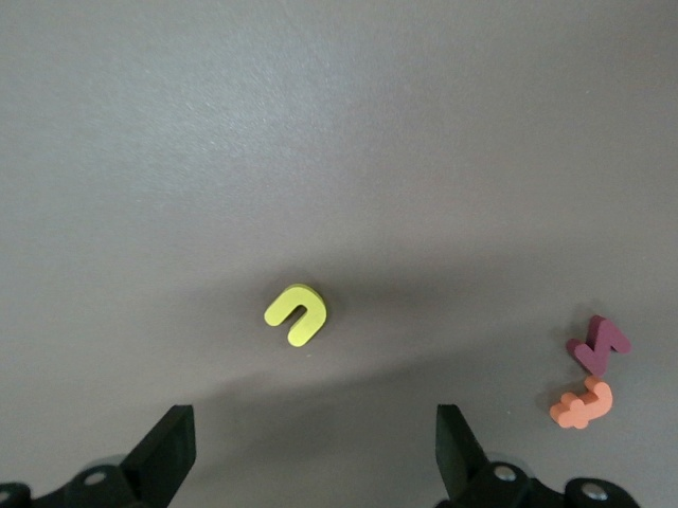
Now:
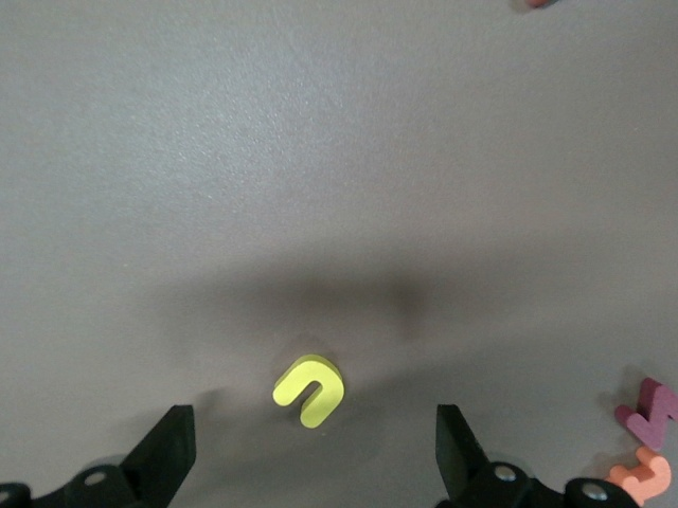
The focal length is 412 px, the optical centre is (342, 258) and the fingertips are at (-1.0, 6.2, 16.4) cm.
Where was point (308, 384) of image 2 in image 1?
[296, 307]
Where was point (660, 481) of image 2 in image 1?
[603, 404]
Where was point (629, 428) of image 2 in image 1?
[578, 358]
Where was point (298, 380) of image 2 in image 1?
[286, 303]
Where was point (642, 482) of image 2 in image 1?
[587, 404]
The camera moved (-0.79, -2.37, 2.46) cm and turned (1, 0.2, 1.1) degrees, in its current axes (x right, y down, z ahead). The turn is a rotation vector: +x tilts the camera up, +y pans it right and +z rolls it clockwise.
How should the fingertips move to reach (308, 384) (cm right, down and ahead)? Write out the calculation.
In image 1: (296, 307)
Lens distortion: small
With the camera's turn undone = (296, 307) rotated by (-1, -0.2, -1.1) degrees = (295, 315)
Disparity in y = 315 - 384 = -69 px
Pixels from centre = 315 - 258 = 57 px
Depth = (focal length * move down - pixels from centre * move ahead) / disparity = (412 * (-2.37) - 57 * 2.46) / (-69) = (-976.44 - 140.22) / (-69) = -1116.66 / (-69) = 16.2 cm
Right of the camera = (x - centre x) * depth / focal length = (308 - 342) * 16.2 / 412 = -1.3 cm
Down from the camera = (y - centre y) * depth / focal length = (384 - 258) * 16.2 / 412 = 5.0 cm
Offset = (right, down, depth) - fingertips = (-1.3, 5.0, 16.2) - (-1.0, 6.2, 16.4) = (-0.3, -1.2, -0.2) cm
Is that point where the fingertips would close? maybe
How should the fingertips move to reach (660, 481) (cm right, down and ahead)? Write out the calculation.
In image 1: (603, 404)
Lens distortion: small
With the camera's turn undone = (603, 404) rotated by (-1, -0.2, -1.1) degrees = (605, 407)
Disparity in y = 407 - 481 = -74 px
Pixels from centre = 407 - 258 = 149 px
Depth = (focal length * move down - pixels from centre * move ahead) / disparity = (412 * (-2.37) - 149 * 2.46) / (-74) = (-976.44 - 366.54) / (-74) = -1342.98 / (-74) = 18.1 cm
Right of the camera = (x - centre x) * depth / focal length = (660 - 342) * 18.1 / 412 = 14.0 cm
Down from the camera = (y - centre y) * depth / focal length = (481 - 258) * 18.1 / 412 = 9.8 cm
Offset = (right, down, depth) - fingertips = (14.0, 9.8, 18.1) - (-1.0, 6.2, 16.4) = (15.0, 3.6, 1.7) cm
Is that point where the fingertips would close? no
